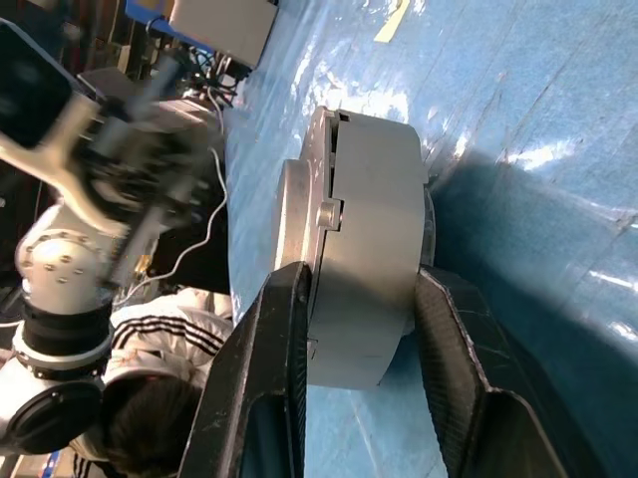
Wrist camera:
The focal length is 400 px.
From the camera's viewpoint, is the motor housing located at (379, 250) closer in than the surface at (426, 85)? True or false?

true

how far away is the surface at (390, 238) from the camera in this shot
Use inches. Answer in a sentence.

The z-distance from the camera to the surface at (390, 238) is 3.6 inches.

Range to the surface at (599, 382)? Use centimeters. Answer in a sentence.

The depth of the surface at (599, 382) is 7.5 centimeters.

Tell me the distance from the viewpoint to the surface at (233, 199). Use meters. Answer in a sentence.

The distance between the lens and the surface at (233, 199) is 0.490 meters.

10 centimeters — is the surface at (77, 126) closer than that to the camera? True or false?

false

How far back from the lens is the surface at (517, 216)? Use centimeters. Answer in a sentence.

The camera sees the surface at (517, 216) at a depth of 10.3 centimeters.

